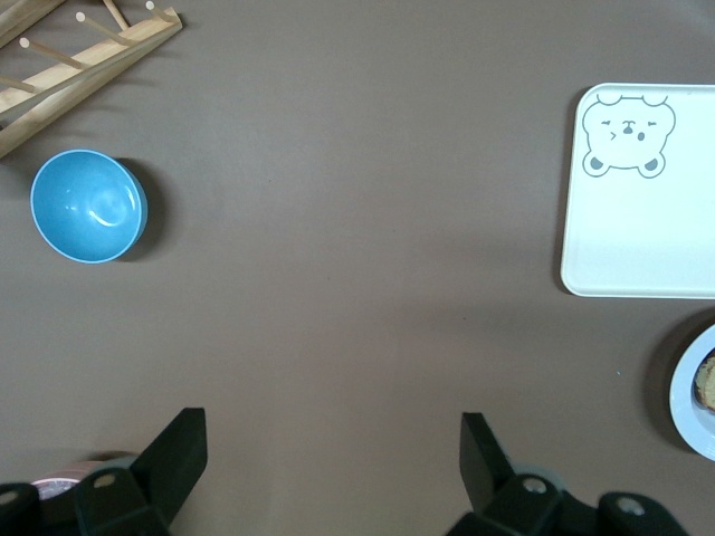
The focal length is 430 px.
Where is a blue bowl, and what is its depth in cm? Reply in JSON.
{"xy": [88, 207], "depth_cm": 55.0}
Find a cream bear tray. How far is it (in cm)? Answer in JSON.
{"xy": [638, 222], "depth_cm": 55.9}
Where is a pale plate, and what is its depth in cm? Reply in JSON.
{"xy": [689, 407], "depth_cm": 57.2}
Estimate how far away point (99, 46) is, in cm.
49.8
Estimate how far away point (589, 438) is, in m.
0.610
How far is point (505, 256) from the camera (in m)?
0.571
